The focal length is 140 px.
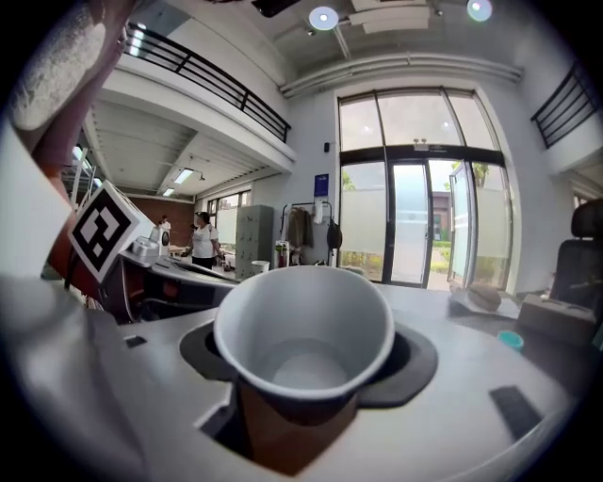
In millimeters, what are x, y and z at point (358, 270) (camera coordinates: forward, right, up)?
(2638, 1073, -690)

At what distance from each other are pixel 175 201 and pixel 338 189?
6726 mm

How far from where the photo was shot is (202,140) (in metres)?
2.016

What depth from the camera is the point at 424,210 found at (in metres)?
1.975

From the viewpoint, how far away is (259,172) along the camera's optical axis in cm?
349.2

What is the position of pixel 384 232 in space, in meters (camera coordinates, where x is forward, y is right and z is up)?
(2.342, 1.453, 0.063)

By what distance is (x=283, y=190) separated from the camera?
314.0cm

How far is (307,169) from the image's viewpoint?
9.227ft

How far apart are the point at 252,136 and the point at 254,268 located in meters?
2.434

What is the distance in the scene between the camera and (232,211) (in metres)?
4.720

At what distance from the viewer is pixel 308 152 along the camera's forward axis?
280.1 centimetres

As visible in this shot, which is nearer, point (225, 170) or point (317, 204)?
point (317, 204)

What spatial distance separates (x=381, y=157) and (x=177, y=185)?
22.029ft

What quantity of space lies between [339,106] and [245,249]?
164.73 inches

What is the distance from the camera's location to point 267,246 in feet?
10.513

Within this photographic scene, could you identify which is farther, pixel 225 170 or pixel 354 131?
pixel 225 170

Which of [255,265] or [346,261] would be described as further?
[346,261]
